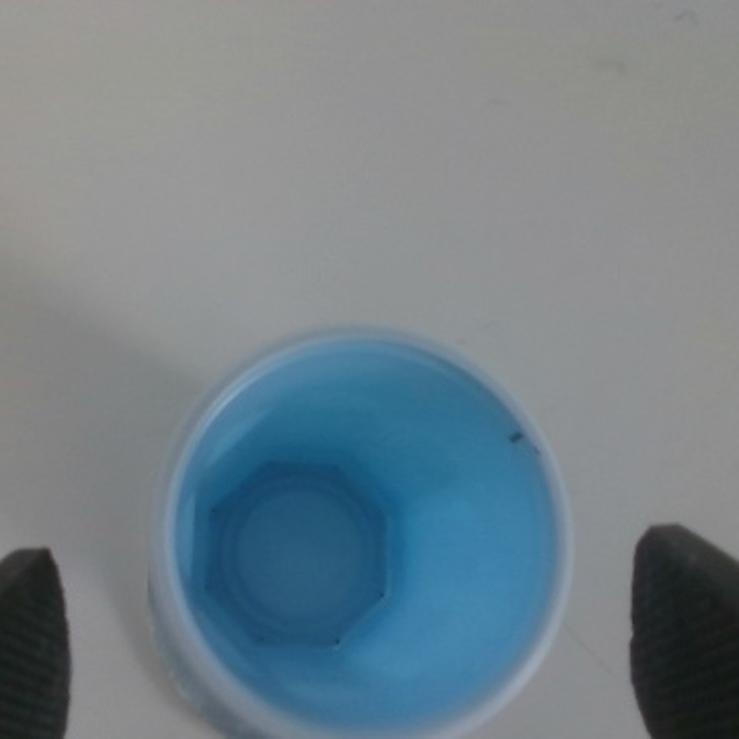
1. Camera-to-cup near (362,538) range? In centimetres, please. Number only.
23.2
